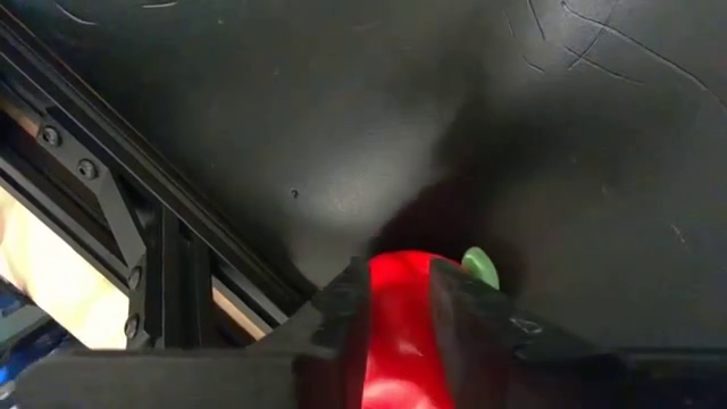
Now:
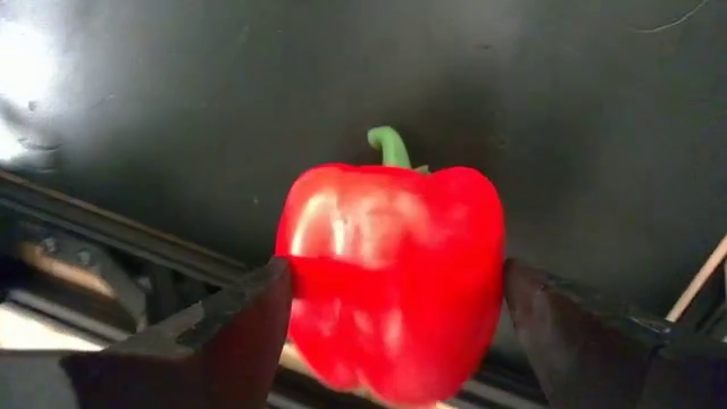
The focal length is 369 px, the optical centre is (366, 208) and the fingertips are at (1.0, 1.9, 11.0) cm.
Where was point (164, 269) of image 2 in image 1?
[172, 215]
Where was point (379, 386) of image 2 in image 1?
out of view
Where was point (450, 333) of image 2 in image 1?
out of view
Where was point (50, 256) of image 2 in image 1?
[48, 146]
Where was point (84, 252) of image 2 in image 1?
[88, 163]
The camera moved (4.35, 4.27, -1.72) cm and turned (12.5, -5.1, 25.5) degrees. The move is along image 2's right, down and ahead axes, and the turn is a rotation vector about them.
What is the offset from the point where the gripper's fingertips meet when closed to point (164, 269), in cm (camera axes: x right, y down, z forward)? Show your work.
Same point in image 1: (172, 215)
Lens distortion: small
Without the rotation = (172, 215) rotated by (-12.5, 5.1, -25.5) degrees = (242, 371)
Shift in y = 371 − 269 = 102 px
Pixels from centre = 371 − 208 = 163 px
Depth = (focal length × move down − pixels from centre × move ahead) ÷ shift = (369 × 4.27 − 163 × (-1.72)) ÷ 102 = (1575.63 − (-280.36)) ÷ 102 = 1855.99 ÷ 102 = 18.2 cm
Right of the camera ≈ -10.1 cm
Down from the camera ≈ 3.1 cm
From the fingertips = (right, down, depth) − fingertips = (-10.1, 3.1, 18.2) − (1.0, 1.9, 11.0) = (-11.1, 1.2, 7.2) cm
Between the fingers? no
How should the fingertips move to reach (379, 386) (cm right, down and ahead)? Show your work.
Same point in image 1: out of view, so can't triangulate
Estimated depth ≈ 10.3 cm
Right of the camera = (x − centre x) × depth ÷ focal length = (379 − 366) × 10.3 ÷ 369 = 0.4 cm
Down from the camera = (y − centre y) × depth ÷ focal length = (386 − 208) × 10.3 ÷ 369 = 5.0 cm
From the fingertips = (right, down, depth) − fingertips = (0.4, 5.0, 10.3) − (1.0, 1.9, 11.0) = (-0.6, 3.1, -0.7) cm
Between the fingers? no
